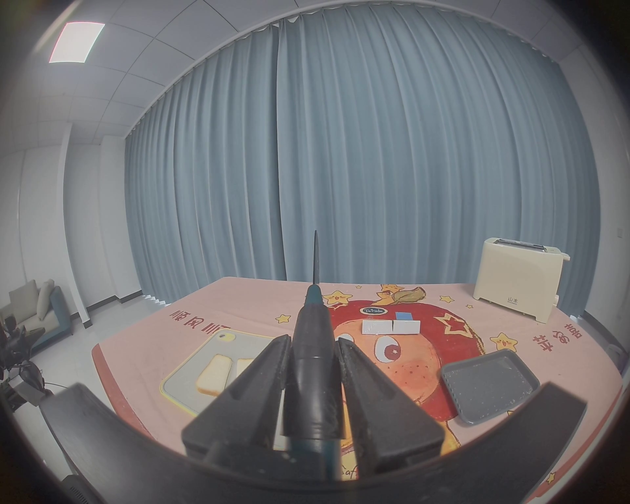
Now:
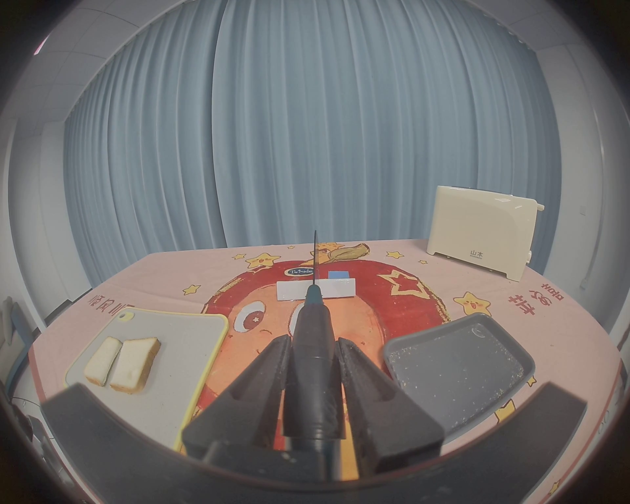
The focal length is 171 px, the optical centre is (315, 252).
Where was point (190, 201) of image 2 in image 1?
[255, 231]
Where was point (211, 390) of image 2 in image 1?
hidden
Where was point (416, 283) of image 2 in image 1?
[463, 324]
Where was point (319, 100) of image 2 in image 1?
[374, 146]
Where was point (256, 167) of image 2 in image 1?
[318, 206]
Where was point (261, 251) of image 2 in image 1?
[333, 288]
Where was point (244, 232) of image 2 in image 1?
[303, 265]
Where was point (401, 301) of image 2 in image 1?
[451, 338]
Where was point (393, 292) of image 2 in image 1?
[446, 332]
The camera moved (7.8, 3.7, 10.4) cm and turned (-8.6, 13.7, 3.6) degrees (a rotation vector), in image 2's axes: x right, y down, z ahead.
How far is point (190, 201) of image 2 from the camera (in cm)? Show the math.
In image 1: (255, 231)
Lens distortion: too large to triangulate
Depth ≈ 89.9 cm
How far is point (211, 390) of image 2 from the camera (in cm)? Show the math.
In image 1: hidden, so can't triangulate
Depth ≈ 11.8 cm
